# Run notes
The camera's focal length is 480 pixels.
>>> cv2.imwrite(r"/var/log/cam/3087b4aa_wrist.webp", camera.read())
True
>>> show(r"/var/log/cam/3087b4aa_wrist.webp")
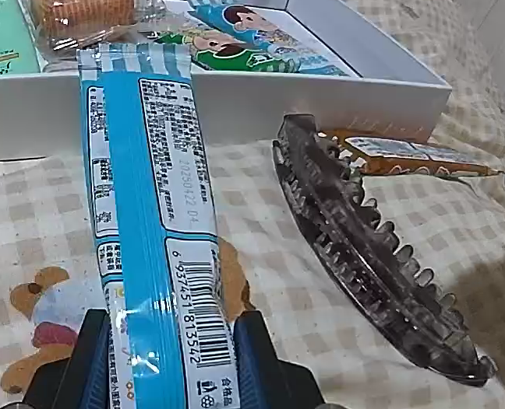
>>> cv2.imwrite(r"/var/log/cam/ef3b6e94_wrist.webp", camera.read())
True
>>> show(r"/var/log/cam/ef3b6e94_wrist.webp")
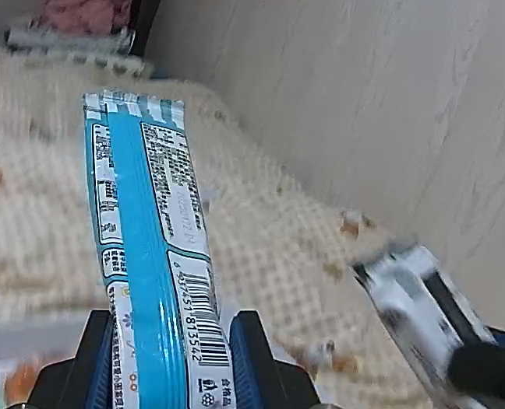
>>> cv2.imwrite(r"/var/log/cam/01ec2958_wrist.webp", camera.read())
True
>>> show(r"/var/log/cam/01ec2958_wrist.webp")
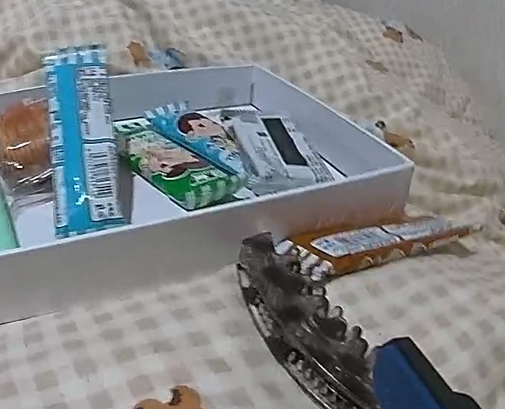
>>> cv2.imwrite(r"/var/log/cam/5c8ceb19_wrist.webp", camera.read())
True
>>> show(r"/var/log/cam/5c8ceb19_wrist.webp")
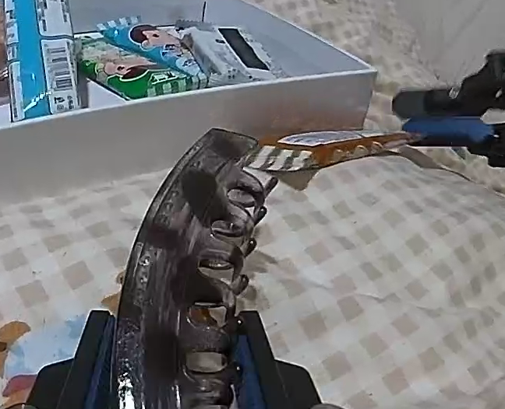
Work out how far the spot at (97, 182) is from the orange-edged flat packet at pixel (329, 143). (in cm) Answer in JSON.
{"result_cm": 10.6}

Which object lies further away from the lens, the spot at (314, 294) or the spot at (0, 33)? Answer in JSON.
{"result": "spot at (0, 33)"}

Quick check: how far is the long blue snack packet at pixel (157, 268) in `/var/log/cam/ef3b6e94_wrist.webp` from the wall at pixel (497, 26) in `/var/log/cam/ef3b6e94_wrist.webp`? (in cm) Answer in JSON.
{"result_cm": 72.5}

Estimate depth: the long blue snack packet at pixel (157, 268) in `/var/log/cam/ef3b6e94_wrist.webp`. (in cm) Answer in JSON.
{"result_cm": 11.8}

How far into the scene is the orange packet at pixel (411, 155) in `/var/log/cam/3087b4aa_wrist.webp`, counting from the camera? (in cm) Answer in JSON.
{"result_cm": 22.3}

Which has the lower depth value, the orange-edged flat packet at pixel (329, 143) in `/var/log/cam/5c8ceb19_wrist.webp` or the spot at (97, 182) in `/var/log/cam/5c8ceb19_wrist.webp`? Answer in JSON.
{"result": "spot at (97, 182) in `/var/log/cam/5c8ceb19_wrist.webp`"}

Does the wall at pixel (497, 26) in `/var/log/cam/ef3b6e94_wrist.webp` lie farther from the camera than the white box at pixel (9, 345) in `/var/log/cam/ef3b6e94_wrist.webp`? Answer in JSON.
{"result": true}

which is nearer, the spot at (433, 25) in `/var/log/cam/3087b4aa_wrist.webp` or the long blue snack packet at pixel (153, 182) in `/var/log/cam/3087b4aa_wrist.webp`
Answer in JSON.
{"result": "long blue snack packet at pixel (153, 182) in `/var/log/cam/3087b4aa_wrist.webp`"}

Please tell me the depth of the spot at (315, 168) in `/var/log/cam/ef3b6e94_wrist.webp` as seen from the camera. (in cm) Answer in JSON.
{"result_cm": 100.4}

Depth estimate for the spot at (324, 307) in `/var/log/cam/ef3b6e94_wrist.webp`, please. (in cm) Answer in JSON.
{"result_cm": 49.8}

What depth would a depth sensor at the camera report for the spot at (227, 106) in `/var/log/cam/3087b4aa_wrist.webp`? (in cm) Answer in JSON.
{"result_cm": 19.4}

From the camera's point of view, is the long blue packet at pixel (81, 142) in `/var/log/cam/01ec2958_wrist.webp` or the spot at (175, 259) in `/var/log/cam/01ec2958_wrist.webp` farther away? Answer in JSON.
{"result": "long blue packet at pixel (81, 142) in `/var/log/cam/01ec2958_wrist.webp`"}

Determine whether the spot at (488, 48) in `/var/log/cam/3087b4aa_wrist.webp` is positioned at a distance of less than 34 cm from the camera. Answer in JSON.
{"result": false}

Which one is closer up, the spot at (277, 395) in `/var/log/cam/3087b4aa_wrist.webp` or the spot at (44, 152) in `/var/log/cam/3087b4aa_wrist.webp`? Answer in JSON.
{"result": "spot at (277, 395) in `/var/log/cam/3087b4aa_wrist.webp`"}

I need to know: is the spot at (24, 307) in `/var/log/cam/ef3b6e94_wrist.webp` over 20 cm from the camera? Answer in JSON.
{"result": true}

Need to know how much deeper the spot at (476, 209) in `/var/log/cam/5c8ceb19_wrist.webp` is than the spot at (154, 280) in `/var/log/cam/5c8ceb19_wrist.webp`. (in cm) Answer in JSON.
{"result_cm": 10.6}

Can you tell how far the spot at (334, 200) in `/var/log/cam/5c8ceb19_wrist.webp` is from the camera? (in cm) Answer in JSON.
{"result_cm": 19.6}

